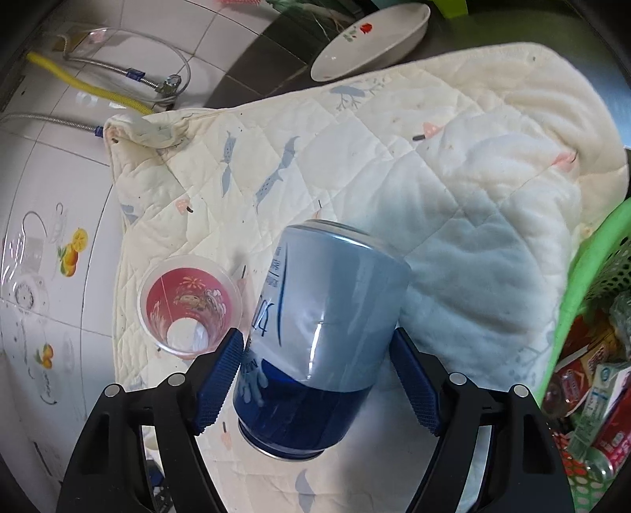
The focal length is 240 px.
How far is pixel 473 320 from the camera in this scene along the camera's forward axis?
89 millimetres

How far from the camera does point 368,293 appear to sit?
89 millimetres

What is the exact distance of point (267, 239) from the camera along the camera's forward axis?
0.23 metres

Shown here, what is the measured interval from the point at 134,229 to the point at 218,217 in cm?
15.7

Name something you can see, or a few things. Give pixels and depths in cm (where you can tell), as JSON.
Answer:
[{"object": "green basket", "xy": [592, 276]}, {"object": "blue can", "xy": [320, 339], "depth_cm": 8.7}]

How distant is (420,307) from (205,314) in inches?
9.11

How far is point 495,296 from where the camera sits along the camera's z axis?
0.274 feet

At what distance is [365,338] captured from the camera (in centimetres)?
9.1

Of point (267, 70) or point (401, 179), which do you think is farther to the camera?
point (267, 70)

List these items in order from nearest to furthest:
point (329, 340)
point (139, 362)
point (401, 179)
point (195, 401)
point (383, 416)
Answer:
1. point (195, 401)
2. point (329, 340)
3. point (383, 416)
4. point (401, 179)
5. point (139, 362)

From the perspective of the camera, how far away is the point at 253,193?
265 mm

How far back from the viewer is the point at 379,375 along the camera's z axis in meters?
0.12

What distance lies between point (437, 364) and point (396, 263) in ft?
0.14

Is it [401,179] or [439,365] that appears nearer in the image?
[439,365]

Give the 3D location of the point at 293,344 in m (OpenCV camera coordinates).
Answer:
(-0.008, 0.029, 0.088)

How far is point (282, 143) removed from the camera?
238mm

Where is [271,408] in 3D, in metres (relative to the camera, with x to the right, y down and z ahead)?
(-0.018, 0.058, 0.088)

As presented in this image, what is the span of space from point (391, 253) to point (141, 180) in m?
0.35
